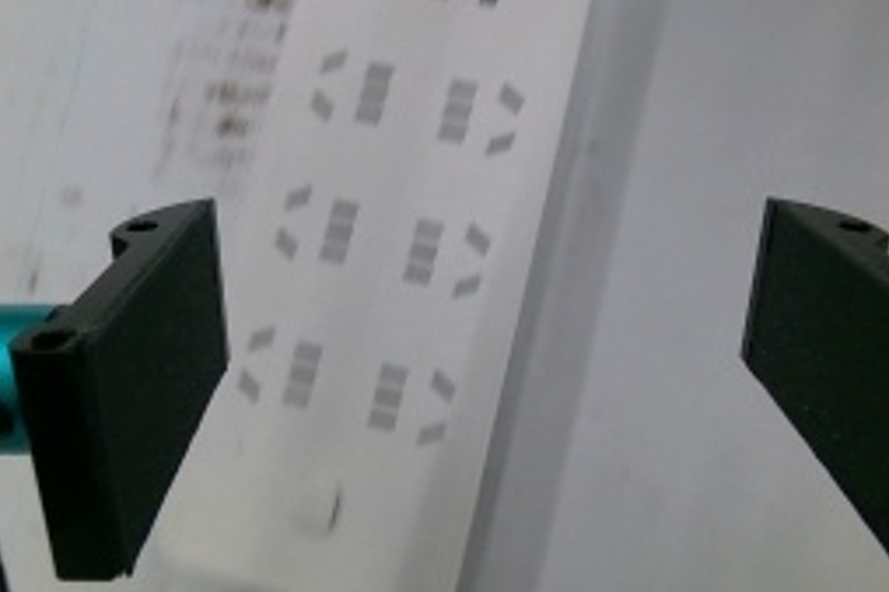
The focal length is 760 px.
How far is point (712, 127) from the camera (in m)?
0.243
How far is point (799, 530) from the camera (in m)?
0.226
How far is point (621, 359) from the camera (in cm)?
23.7
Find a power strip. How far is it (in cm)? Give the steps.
Location: (379, 253)
Opposite edges: (245, 212), (528, 279)
Apparent size = sqrt((528 - 245)^2 + (279 - 212)^2) = 291 px
Real size ≈ 8.5 cm
Distance = focal length * real size / apparent size = 760 * 8.5 / 291 = 22.2 cm
